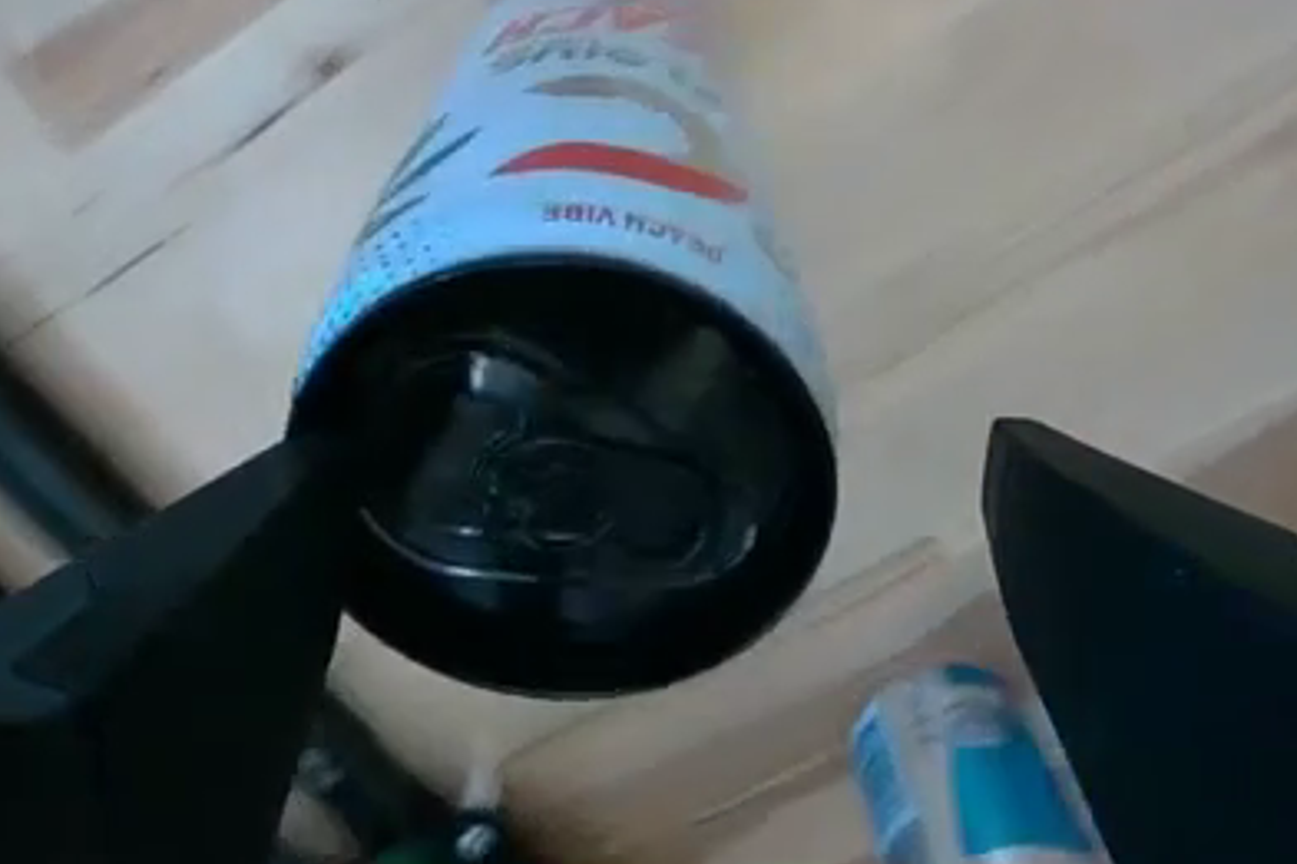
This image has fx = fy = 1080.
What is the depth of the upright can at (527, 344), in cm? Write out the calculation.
Real size ≈ 5.2 cm
Endpoints: (290, 424), (786, 259)
Apparent size = √((786 - 290)² + (424 - 259)²) = 523 px
Depth = focal length · real size / apparent size = 1080 · 5.2 / 523 = 10.7 cm
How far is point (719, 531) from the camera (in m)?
0.105
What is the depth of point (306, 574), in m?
0.089
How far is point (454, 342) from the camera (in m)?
0.102
